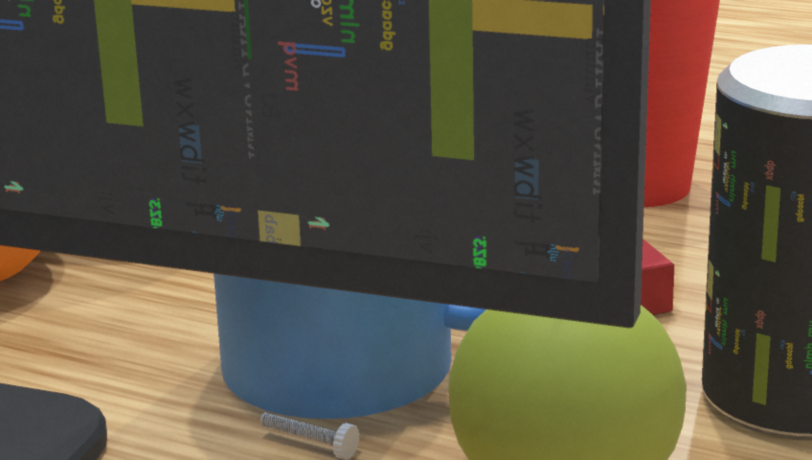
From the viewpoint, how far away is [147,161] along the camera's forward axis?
1.422 ft

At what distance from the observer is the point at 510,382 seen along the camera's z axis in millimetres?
498

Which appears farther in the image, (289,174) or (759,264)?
(759,264)

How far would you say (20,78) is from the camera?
17.20 inches

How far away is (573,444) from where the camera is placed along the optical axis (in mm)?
493

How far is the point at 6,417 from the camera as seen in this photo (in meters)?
0.575

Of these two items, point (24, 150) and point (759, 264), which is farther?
point (759, 264)

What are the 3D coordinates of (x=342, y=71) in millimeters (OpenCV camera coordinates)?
(-15, -38, 404)

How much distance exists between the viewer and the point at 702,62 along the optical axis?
734 millimetres

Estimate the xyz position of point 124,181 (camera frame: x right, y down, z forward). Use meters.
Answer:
(-0.074, -0.013, 0.438)

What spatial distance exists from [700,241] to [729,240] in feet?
0.554

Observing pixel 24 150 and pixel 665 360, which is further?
pixel 665 360

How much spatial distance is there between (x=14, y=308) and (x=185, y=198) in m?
0.267

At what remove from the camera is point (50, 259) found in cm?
72.1

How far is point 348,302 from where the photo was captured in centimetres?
57.1

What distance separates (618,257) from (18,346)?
0.321m

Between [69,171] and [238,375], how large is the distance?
0.173 meters

